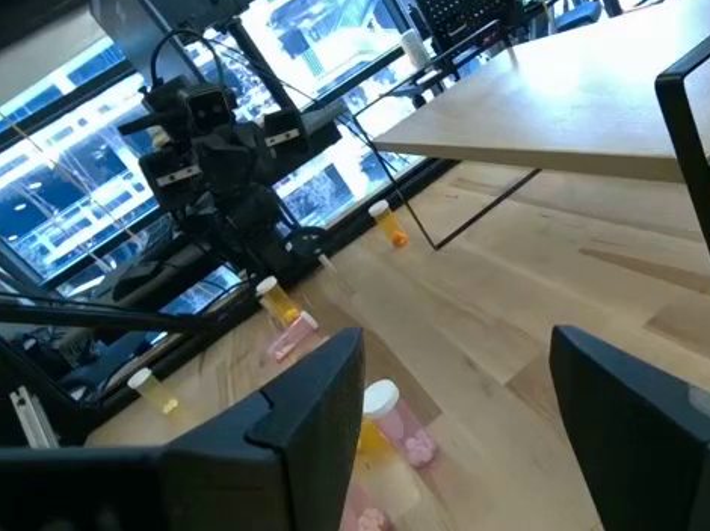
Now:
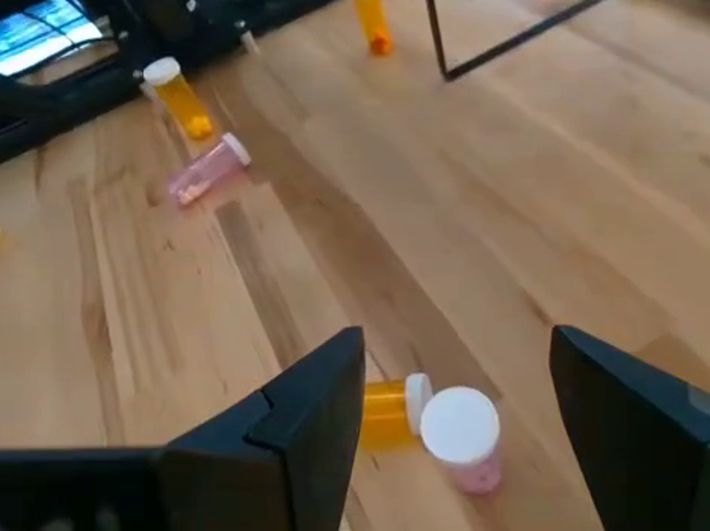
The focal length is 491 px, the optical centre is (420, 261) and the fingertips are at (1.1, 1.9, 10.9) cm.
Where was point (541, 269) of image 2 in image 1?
[476, 340]
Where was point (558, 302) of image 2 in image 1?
[484, 356]
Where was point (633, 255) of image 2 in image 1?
[530, 317]
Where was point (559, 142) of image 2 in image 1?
[497, 266]
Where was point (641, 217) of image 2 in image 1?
[537, 295]
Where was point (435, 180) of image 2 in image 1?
[423, 307]
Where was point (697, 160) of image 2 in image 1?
[576, 252]
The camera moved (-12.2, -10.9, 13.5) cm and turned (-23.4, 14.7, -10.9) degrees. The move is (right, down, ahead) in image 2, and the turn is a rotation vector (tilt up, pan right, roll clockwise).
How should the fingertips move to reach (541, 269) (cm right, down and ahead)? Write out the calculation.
Match in image 1: (476, 340)
Lens distortion: small
Without the rotation = (476, 340) rotated by (23.4, -14.7, 10.9) degrees = (352, 133)
Shift in x = 352 − 541 = -189 px
Pixels from centre = 352 − 420 = -68 px
Depth = (focal length × move right − pixels from centre × move ahead) / shift = (491 × (-12.2) − (-68) × 13.5) / (-189) = (-5990.2 − (-918)) / (-189) = -5072.2 / (-189) = 26.8 cm
Right of the camera = (x − centre x) × depth / focal length = (541 − 420) × 26.8 / 491 = 6.6 cm
Down from the camera = (y − centre y) × depth / focal length = (269 − 261) × 26.8 / 491 = 0.4 cm
From the fingertips = (right, down, depth) − fingertips = (6.6, 0.4, 26.8) − (1.1, 1.9, 10.9) = (5.5, -1.5, 15.9) cm
Would the fingertips close on that exact spot? no
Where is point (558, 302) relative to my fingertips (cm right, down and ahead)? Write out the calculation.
Match in image 1: (484, 356)
Lens distortion: small
Without the rotation = (484, 356) rotated by (23.4, -14.7, 10.9) degrees = (357, 151)
Shift in x = 357 − 558 = -201 px
Pixels from centre = 357 − 420 = -63 px
Depth = (focal length × move right − pixels from centre × move ahead) / shift = (491 × (-12.2) − (-63) × 13.5) / (-201) = (-5990.2 − (-850.5)) / (-201) = -5139.7 / (-201) = 25.6 cm
Right of the camera = (x − centre x) × depth / focal length = (558 − 420) × 25.6 / 491 = 7.2 cm
Down from the camera = (y − centre y) × depth / focal length = (302 − 261) × 25.6 / 491 = 2.1 cm
From the fingertips = (right, down, depth) − fingertips = (7.2, 2.1, 25.6) − (1.1, 1.9, 10.9) = (6.1, 0.2, 14.7) cm
Would the fingertips close on that exact spot? no
